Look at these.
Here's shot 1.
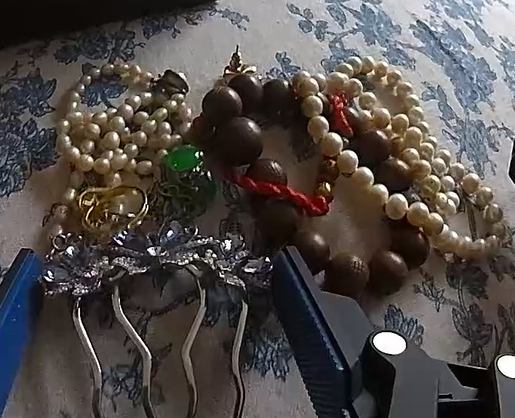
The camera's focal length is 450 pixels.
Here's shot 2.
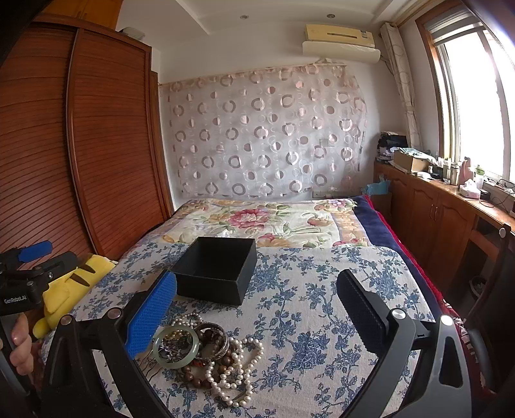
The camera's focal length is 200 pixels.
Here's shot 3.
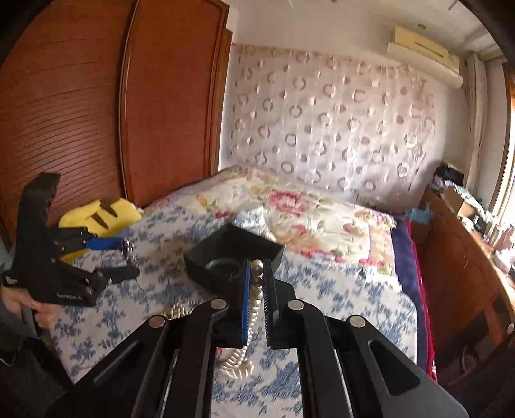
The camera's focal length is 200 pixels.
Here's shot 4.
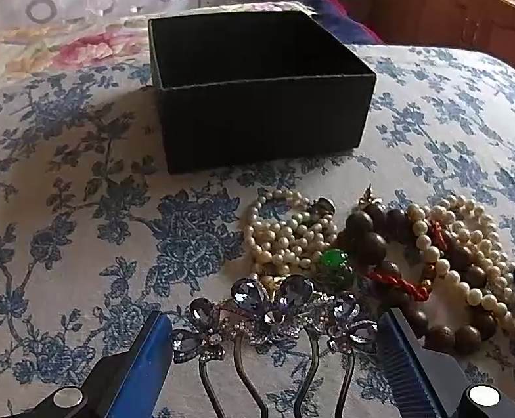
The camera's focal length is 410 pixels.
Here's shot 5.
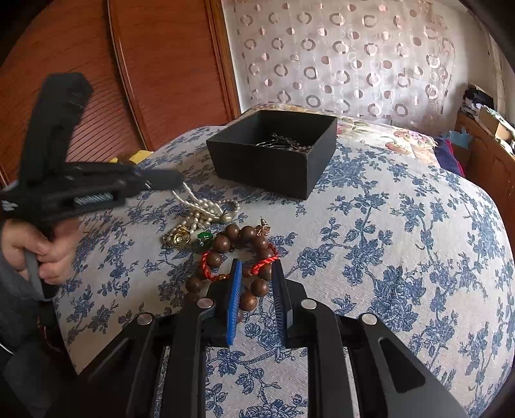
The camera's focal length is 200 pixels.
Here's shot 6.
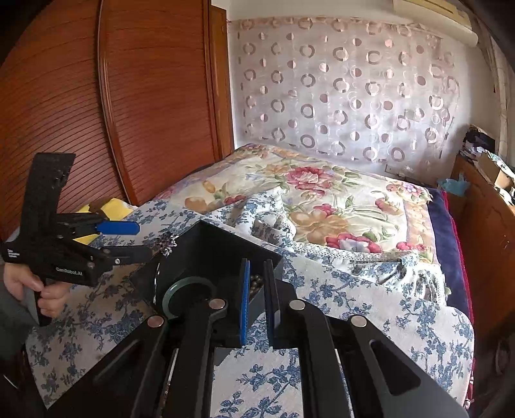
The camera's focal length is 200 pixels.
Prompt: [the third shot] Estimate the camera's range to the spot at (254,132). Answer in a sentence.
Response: It's 214.6 centimeters away.

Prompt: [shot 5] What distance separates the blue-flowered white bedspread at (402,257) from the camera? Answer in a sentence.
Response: It's roughly 13.6 centimeters from the lens.

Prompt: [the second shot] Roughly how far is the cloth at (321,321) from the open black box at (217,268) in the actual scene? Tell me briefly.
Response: Just about 23.1 centimeters.

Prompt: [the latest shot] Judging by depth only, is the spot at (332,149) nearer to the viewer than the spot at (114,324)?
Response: No.

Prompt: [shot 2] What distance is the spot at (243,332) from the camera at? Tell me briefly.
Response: Around 25.0 centimeters.

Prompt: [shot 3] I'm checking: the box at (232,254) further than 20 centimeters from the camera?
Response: Yes.

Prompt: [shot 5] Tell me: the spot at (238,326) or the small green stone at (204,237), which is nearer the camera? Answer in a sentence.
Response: The spot at (238,326) is closer to the camera.

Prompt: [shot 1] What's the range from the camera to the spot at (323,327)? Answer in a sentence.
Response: It's 9.1 centimeters away.

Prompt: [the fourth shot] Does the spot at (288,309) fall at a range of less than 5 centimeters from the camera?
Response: No.

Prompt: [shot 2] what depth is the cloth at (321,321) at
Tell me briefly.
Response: Depth: 25.0 centimeters.

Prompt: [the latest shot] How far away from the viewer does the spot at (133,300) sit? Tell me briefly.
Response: 21.6 centimeters.

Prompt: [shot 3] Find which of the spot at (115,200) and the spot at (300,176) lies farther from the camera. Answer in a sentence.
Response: The spot at (300,176) lies farther out.

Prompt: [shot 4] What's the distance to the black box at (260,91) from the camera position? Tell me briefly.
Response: Close to 21.0 centimeters.

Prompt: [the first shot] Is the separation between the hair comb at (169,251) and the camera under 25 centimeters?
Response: Yes.

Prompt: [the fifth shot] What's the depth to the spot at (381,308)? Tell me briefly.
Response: Roughly 11.3 centimeters.

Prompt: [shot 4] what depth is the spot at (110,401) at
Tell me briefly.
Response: 7.3 centimeters.

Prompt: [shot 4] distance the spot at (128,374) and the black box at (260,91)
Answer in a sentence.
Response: It comes to 16.4 centimeters.

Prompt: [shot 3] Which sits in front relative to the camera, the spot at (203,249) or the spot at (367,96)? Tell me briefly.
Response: The spot at (203,249), I think.

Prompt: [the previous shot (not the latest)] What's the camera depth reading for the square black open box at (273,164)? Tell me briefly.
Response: Estimated at 19.1 centimeters.

